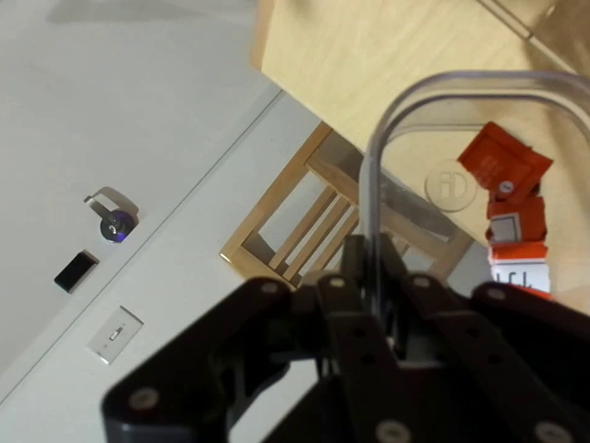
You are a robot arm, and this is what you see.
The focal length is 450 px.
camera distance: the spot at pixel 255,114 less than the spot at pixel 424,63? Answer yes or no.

No.

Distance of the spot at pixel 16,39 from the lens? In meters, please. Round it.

1.3

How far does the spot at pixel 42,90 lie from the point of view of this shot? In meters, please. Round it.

1.3

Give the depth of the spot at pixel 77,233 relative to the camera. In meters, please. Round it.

1.2

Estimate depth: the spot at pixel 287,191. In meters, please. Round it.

1.2

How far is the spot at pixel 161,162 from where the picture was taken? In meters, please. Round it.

1.3

